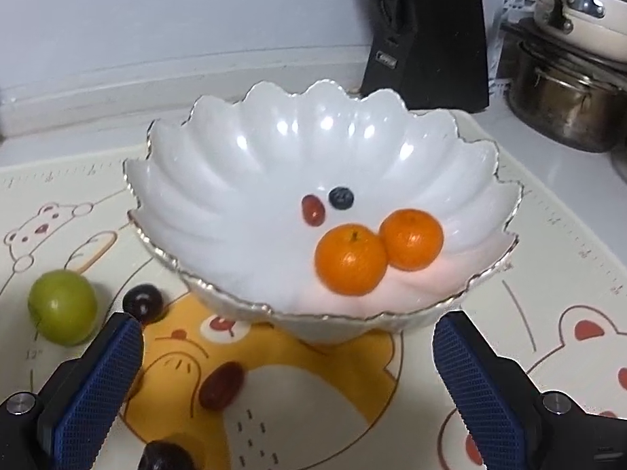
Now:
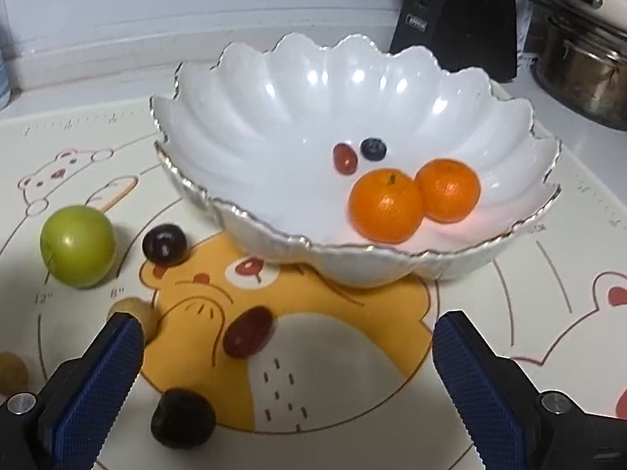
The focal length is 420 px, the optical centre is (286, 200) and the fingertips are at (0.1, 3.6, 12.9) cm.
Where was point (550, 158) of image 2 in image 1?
[512, 204]
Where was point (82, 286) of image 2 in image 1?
[69, 343]
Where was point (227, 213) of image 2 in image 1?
[195, 285]
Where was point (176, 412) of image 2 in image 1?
[159, 460]
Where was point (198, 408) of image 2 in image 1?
[177, 456]
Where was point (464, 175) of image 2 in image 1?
[426, 226]
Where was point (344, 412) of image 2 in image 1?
[313, 456]
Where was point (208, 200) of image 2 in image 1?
[177, 270]
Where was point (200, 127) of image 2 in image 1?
[173, 184]
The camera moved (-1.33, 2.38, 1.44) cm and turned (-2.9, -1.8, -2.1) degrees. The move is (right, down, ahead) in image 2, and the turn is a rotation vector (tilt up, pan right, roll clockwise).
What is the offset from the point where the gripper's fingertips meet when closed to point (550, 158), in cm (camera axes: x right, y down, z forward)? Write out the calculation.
Same point in image 1: (512, 204)
Lens distortion: too large to triangulate
Depth ≈ 24.0 cm
Right of the camera ≈ 17.6 cm
Down from the camera ≈ -2.8 cm
From the fingertips = (right, down, depth) - fingertips = (17.6, -2.8, 24.0) - (0.1, 3.6, 12.9) = (17.5, -6.4, 11.1) cm
Would the fingertips close on that exact spot? no
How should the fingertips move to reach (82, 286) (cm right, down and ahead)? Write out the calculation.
Same point in image 1: (69, 343)
Lens distortion: too large to triangulate
Depth ≈ 22.0 cm
Right of the camera ≈ -11.9 cm
Down from the camera ≈ 5.0 cm
From the fingertips = (right, down, depth) - fingertips = (-11.9, 5.0, 22.0) - (0.1, 3.6, 12.9) = (-12.0, 1.4, 9.1) cm
Would the fingertips close on that exact spot? no
